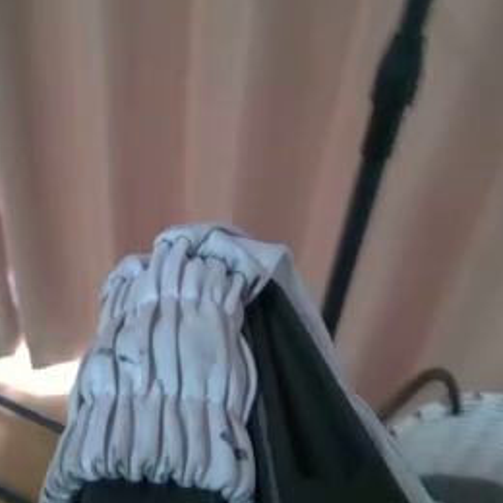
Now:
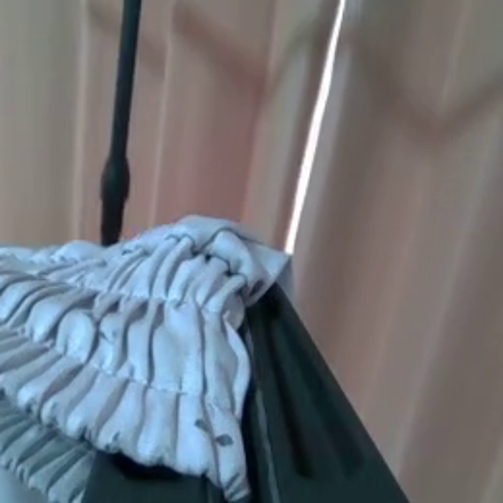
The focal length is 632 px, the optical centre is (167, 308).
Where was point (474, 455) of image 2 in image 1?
[164, 141]
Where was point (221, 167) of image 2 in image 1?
out of view
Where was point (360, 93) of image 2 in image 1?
out of view
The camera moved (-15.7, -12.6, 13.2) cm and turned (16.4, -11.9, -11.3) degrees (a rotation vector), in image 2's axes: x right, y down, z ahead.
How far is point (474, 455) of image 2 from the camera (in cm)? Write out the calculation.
In image 1: (164, 141)
Lens distortion: small
With the camera's turn undone = (164, 141) rotated by (-16.4, 11.9, 11.3) degrees = (310, 339)
Disparity in x = 310 - 474 = -164 px
Pixels from centre = 310 - 167 = 143 px
Depth = (focal length * move right - pixels from centre * move ahead) / disparity = (632 * (-15.7) - 143 * 13.2) / (-164) = (-9922.4 - 1887.6) / (-164) = -11810 / (-164) = 72.0 cm
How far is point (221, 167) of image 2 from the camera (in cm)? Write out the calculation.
In image 1: out of view, so can't triangulate
Depth ≈ 84.6 cm
